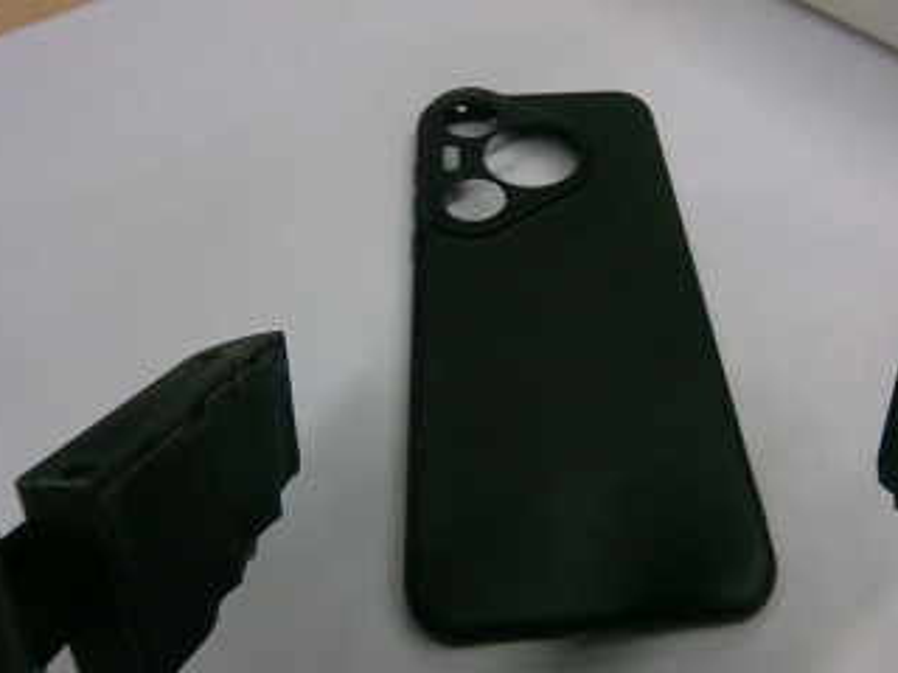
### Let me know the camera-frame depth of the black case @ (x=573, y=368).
Around 14.7 cm.

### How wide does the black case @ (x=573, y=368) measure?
7.6 cm

